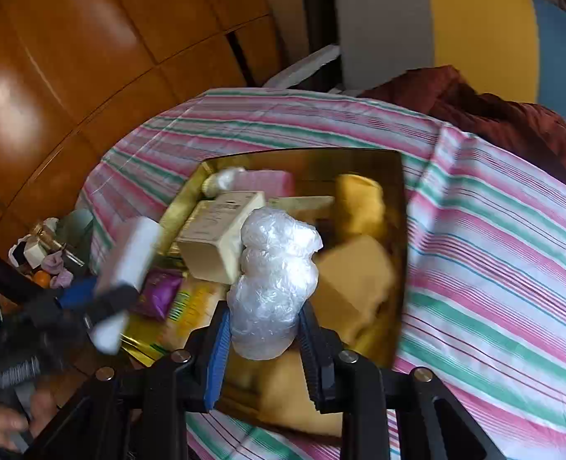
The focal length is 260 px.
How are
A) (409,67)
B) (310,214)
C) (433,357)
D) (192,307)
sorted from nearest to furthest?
(433,357), (192,307), (310,214), (409,67)

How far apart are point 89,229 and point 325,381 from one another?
58.4 centimetres

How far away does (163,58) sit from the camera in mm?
753

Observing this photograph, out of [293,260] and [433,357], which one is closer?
[293,260]

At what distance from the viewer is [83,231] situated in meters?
0.459

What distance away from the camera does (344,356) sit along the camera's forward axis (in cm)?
7.8

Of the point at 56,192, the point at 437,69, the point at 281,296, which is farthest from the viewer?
the point at 56,192

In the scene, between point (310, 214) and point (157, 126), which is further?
point (157, 126)

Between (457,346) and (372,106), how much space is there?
41.3 cm

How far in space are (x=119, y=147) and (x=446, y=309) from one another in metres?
0.941

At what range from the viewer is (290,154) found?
31.1 cm

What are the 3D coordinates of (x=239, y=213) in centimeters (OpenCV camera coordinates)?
(-4.2, -1.6, 24.5)

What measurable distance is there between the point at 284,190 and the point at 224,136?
264 mm

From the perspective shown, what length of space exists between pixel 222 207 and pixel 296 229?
16.1cm

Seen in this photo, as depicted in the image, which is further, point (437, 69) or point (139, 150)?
point (139, 150)

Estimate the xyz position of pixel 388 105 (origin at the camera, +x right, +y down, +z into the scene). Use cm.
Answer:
(20.6, -23.8, 41.6)

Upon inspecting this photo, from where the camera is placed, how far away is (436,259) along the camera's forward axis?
8.94 inches

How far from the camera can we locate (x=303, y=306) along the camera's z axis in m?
0.110

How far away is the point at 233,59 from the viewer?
1004 millimetres

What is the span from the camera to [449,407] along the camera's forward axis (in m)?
0.049

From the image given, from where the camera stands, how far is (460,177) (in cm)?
27.9

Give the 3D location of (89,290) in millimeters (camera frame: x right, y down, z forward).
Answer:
(-156, 48, 158)

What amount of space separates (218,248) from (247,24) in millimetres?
1280
